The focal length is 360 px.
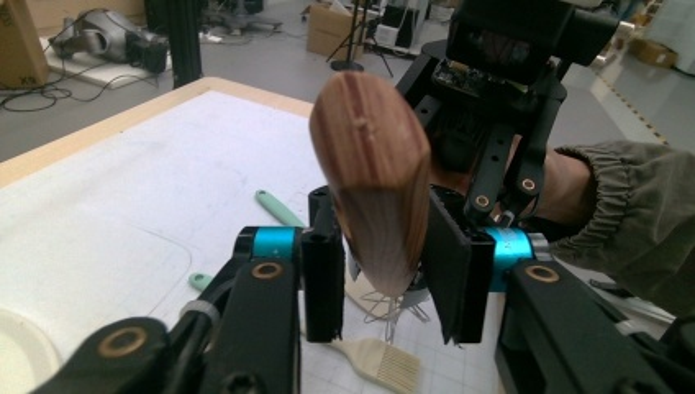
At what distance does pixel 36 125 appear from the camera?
1.554 meters

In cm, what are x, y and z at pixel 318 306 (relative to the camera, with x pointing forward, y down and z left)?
(8.4, 2.6, 0.7)

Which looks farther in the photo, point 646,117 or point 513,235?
point 646,117

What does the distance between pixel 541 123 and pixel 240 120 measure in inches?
18.61

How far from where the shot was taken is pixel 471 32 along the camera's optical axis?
14.6 centimetres

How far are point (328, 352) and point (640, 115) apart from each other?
12.303 ft

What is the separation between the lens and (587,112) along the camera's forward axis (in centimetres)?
288.3

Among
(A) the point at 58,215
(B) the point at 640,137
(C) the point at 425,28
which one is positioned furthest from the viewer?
(C) the point at 425,28

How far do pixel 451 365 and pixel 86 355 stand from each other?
287 millimetres

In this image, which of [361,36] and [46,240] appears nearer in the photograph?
[46,240]

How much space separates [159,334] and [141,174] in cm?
41.7

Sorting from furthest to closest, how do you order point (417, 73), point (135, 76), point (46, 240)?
point (135, 76)
point (46, 240)
point (417, 73)

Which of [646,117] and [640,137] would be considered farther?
[646,117]

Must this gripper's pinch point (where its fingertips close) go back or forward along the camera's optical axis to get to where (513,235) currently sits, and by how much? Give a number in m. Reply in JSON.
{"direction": "back", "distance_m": 0.032}

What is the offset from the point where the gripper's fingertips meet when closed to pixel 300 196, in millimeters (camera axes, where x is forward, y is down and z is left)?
(313, -8, 66)

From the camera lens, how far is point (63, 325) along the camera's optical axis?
259 millimetres

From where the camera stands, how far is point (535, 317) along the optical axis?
0.059 metres

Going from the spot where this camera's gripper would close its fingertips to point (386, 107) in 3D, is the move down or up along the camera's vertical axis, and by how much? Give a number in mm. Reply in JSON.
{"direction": "up", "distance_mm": 23}

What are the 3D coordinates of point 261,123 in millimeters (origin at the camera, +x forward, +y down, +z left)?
(558, -114, 135)

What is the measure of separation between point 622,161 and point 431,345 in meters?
0.194

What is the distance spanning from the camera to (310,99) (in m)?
2.226

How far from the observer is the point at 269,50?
9.486ft

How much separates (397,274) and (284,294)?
0.115 ft

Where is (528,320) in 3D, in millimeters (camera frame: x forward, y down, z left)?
(62, 22, -32)

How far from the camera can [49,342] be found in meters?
0.240

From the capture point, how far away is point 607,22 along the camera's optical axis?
0.131 meters

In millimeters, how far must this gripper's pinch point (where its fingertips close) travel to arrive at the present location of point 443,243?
30
